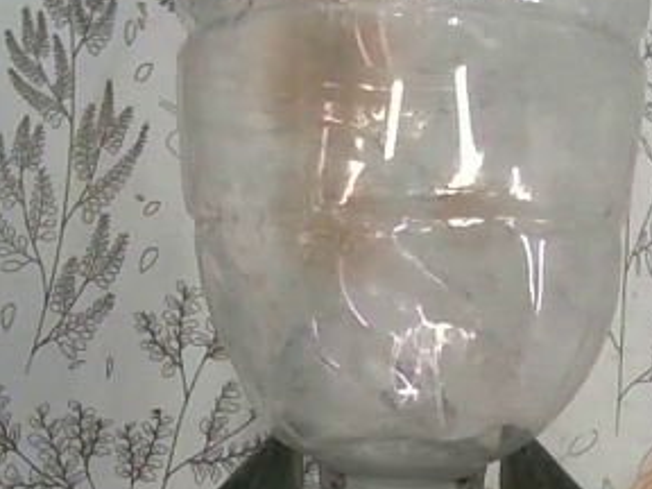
1. How far from the camera would you say the spot at pixel (623,381) is, in centimetres?
25.5
2. depth from camera for the spot at pixel (150,62)
Give it in centimetres.
23.8
3. Compute the depth of the spot at pixel (345,417) in camera coordinates. Give it in centimetres.
11.0
